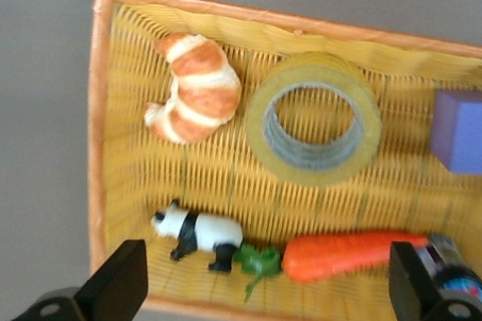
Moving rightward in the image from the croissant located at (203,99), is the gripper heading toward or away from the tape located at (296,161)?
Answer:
toward
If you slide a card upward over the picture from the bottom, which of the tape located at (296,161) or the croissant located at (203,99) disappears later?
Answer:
the croissant
